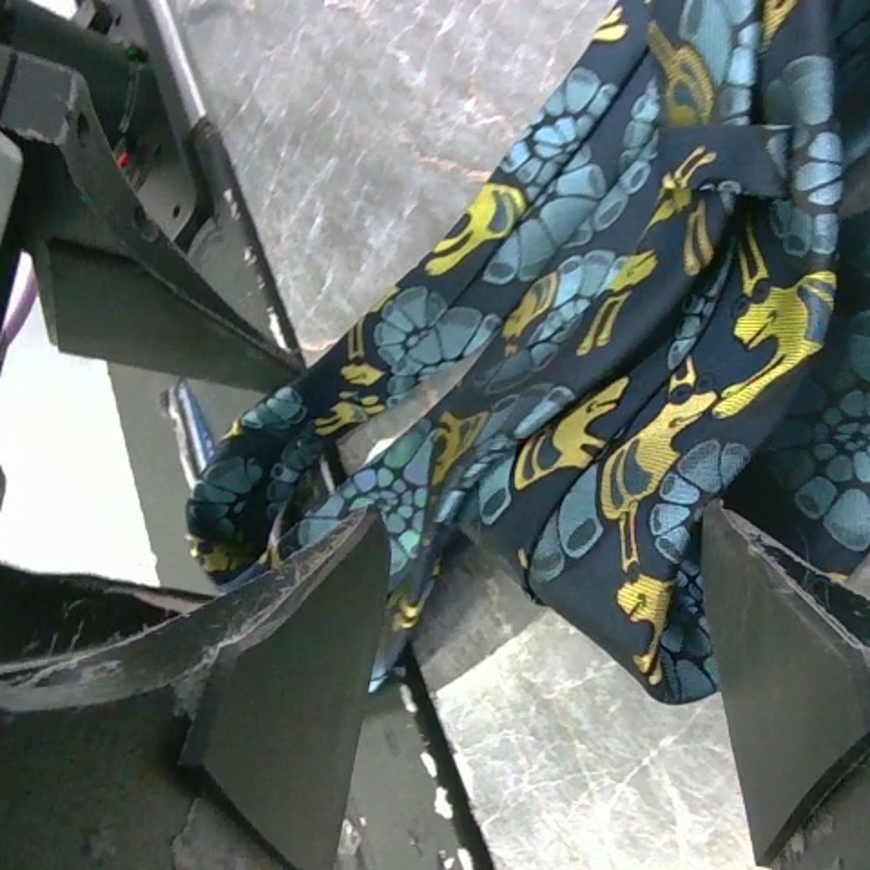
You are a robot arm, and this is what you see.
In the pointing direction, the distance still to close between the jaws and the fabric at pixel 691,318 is two inches.
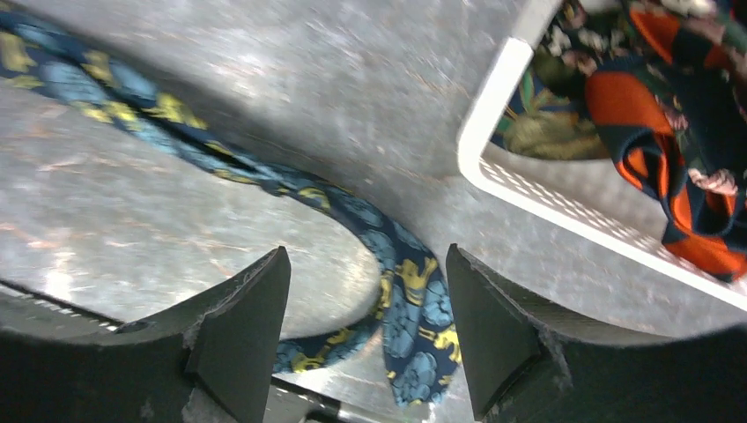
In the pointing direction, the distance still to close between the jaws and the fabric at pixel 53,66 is six inches.
